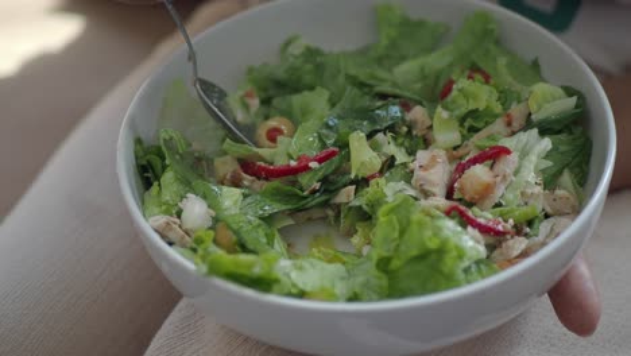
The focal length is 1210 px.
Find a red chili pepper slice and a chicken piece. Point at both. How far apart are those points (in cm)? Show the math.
Red chili pepper slice: at (287, 167), depth ≈ 56.2 cm
Chicken piece: at (499, 127), depth ≈ 57.7 cm
Difference in the image plane ≈ 10.3 cm
Depth difference = 57.7 − 56.2 = 1.5 cm
Straight-line distance = √(difference in the image plane² + depth difference²) = √(10.3² + 1.5²) = 10.4 cm
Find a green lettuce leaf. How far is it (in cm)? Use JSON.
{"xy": [421, 250], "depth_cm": 48.0}
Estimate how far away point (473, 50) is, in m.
0.626
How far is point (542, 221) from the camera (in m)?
0.530
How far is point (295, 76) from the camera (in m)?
0.631
